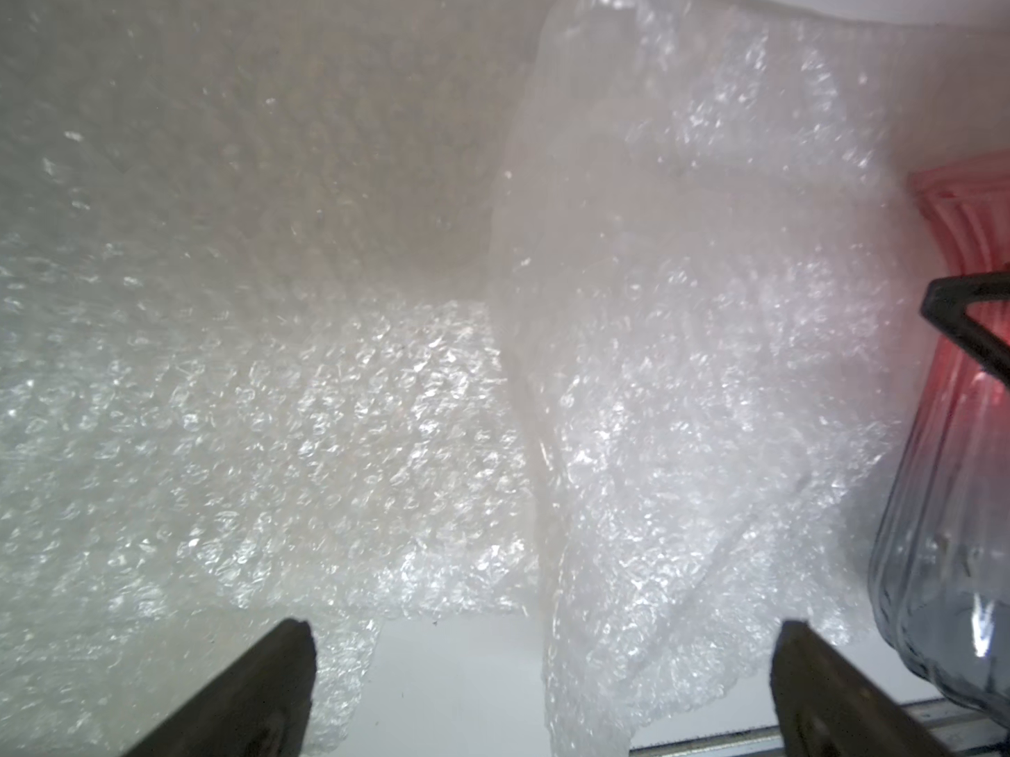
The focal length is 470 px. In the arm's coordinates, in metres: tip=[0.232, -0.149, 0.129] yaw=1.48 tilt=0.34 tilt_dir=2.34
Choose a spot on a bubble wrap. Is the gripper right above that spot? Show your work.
Bubble wrap: at (715, 255)
Going straight down, the gripper lands at: (485, 446)
Error right in the image ≈ 0.104 m
Error up in the image ≈ 0.076 m
Image right, in the arm's axes = (cos(yaw), sin(yaw)) = (cos(1.48), sin(1.48)) = (0.091, 0.996)
Image up, in the arm's axes = (-sin(yaw), cos(yaw)) = (-0.996, 0.091)
Move = error right × image right + error up × image up = 0.104 × (0.091, 0.996) + 0.076 × (-0.996, 0.091) = (-0.066, 0.111) m
Goal = tip + move = (0.232, -0.149) + (-0.066, 0.111) = (0.166, -0.038) m
Distance to move = √((-0.066)² + 0.111²) = 0.129 m
Lined up (within 0.02 m)? 0.129 ≥ 0.02, so no
